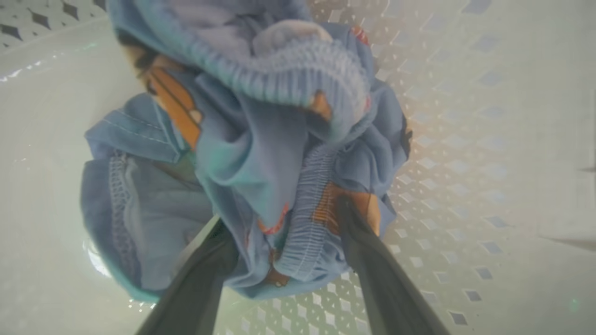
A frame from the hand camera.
the surface at 60,192 depth value (cm): 11.9
distance camera to the surface at 44,171 (cm): 11.3
Distance (the surface at 53,265, the surface at 75,312) (cm): 3.5
